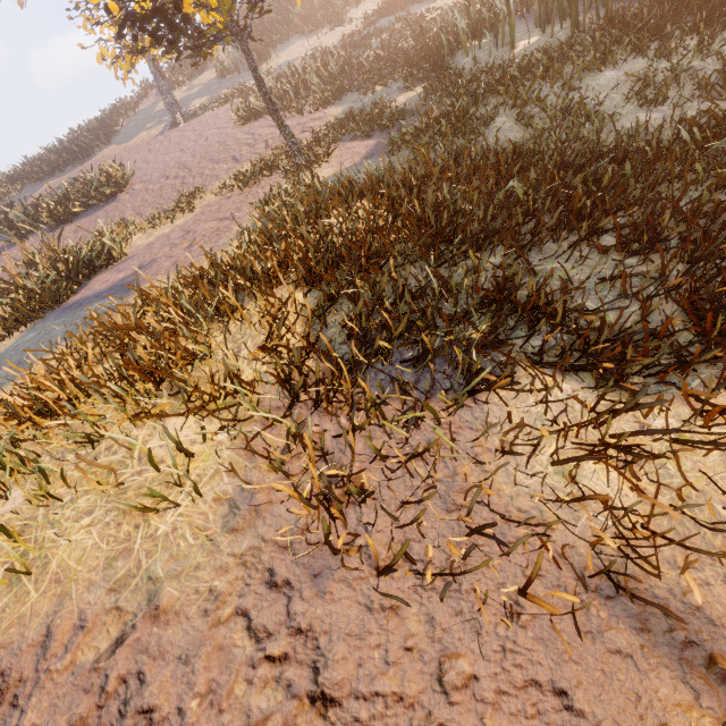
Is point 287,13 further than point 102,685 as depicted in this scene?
Yes

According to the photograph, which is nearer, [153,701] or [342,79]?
[153,701]

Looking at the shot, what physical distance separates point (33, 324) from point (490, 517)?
28.9ft

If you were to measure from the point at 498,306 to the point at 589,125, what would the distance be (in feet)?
15.3

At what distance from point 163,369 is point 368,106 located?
35.1 feet

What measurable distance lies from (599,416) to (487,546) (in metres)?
1.06

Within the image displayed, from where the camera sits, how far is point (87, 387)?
11.1ft

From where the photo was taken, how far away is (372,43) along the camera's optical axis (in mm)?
17516

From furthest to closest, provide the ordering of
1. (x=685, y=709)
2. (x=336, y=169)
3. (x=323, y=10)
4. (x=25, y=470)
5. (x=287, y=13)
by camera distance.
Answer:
(x=287, y=13)
(x=323, y=10)
(x=336, y=169)
(x=25, y=470)
(x=685, y=709)

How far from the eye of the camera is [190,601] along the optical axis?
2062 mm

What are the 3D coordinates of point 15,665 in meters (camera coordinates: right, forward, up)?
(-1.91, 1.99, -1.66)

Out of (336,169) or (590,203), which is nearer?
(590,203)

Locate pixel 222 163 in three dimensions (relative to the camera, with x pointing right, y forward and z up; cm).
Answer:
(-489, 1268, 695)

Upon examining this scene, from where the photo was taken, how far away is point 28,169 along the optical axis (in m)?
24.5

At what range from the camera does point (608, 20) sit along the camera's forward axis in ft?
24.0

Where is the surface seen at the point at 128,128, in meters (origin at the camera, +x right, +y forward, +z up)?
(-16.68, 25.84, 16.68)

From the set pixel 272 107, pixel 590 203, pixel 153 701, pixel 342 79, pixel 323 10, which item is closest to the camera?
pixel 153 701

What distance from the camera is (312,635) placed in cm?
189

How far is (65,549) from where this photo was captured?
239 centimetres

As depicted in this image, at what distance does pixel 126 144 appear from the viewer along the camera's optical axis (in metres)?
22.6

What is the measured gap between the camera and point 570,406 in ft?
8.36

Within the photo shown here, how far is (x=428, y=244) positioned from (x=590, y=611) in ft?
11.3

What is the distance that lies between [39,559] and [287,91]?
20.1 m
